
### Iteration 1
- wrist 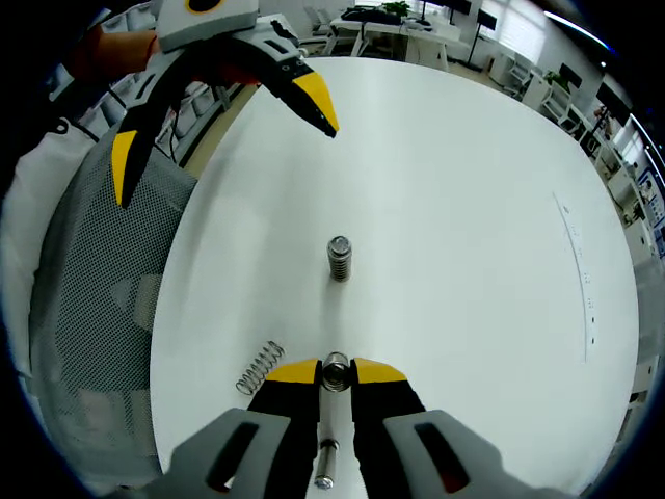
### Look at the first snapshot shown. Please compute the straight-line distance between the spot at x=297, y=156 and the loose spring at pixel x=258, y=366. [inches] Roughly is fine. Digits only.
9

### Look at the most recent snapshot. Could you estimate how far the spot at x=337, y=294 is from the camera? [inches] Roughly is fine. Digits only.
7


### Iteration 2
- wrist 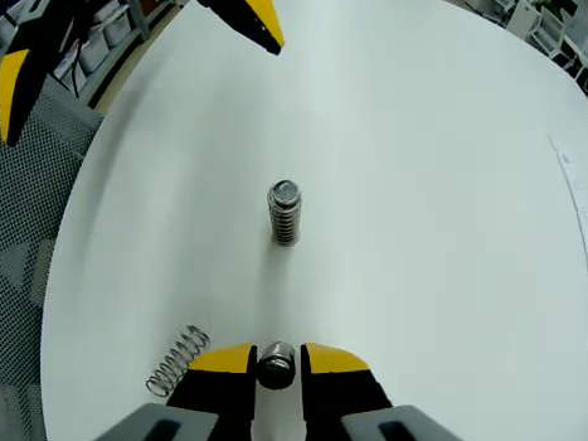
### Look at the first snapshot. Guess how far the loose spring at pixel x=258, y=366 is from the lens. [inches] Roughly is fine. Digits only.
6

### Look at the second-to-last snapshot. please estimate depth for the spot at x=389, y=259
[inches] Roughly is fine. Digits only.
8

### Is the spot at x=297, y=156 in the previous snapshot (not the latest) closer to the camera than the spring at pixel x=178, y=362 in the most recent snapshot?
no

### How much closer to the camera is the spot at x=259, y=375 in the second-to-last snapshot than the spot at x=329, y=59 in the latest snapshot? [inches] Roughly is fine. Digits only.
4

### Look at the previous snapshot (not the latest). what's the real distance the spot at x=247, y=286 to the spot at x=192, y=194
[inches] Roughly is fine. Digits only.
6

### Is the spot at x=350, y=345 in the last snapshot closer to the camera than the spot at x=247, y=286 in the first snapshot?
yes

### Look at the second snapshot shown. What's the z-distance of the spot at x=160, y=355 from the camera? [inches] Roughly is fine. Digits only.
5

